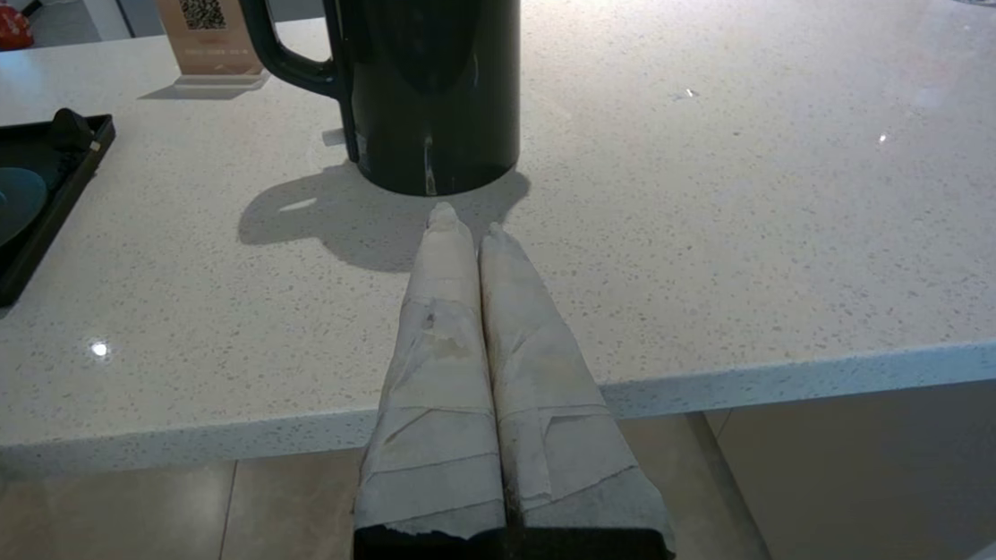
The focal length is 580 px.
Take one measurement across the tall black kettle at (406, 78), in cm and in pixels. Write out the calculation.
Actual size ≈ 17.3 cm
Opposite edges: (278, 78), (519, 78)
Size in pixels = 519 - 278 = 241 px
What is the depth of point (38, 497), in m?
1.199
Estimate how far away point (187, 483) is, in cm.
120.2
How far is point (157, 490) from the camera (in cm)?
119.4
